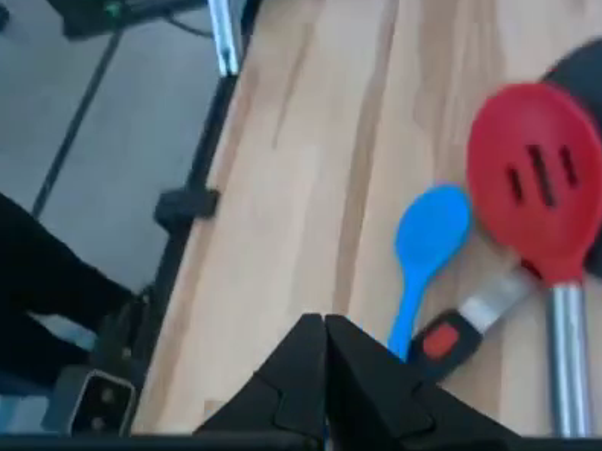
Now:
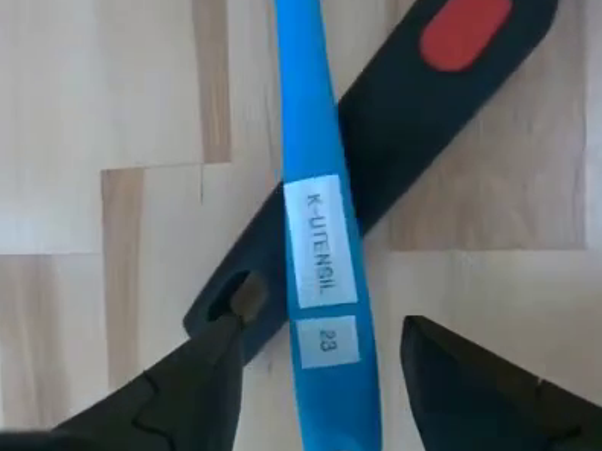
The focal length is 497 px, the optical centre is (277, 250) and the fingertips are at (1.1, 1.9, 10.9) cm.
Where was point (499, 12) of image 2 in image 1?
[454, 339]
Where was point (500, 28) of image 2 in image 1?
[454, 344]
